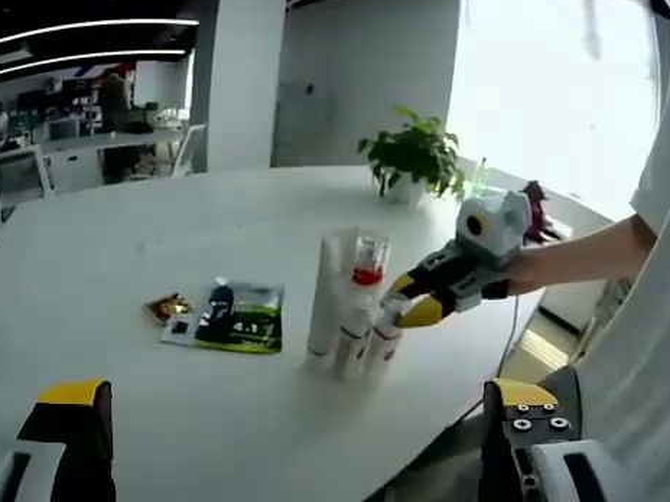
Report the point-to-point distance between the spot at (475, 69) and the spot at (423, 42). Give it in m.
0.56

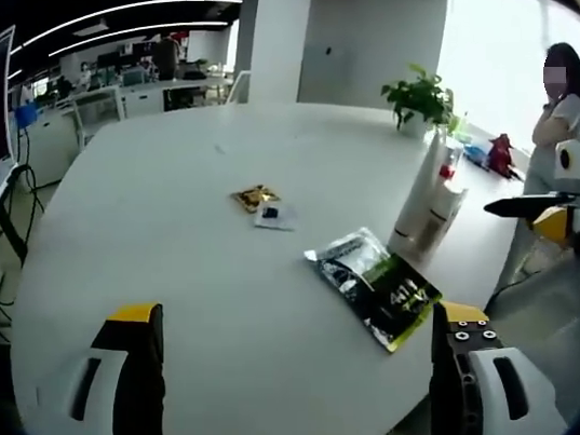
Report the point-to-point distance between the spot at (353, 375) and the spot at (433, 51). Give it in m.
2.87

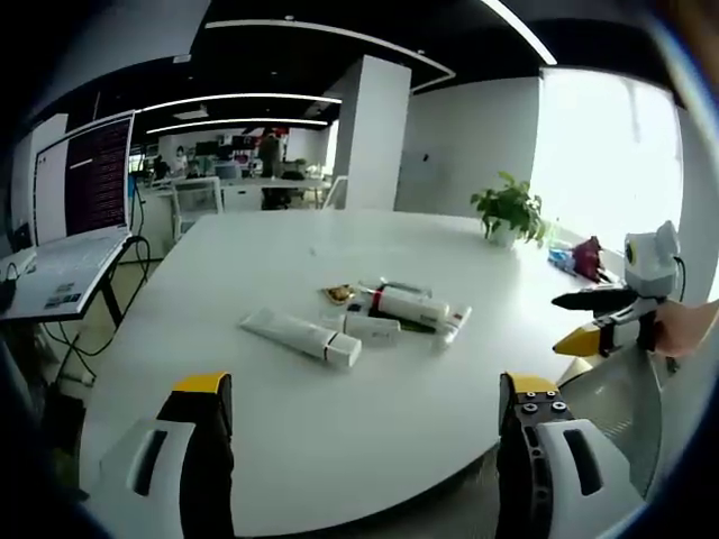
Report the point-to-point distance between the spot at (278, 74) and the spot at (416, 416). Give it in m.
5.05

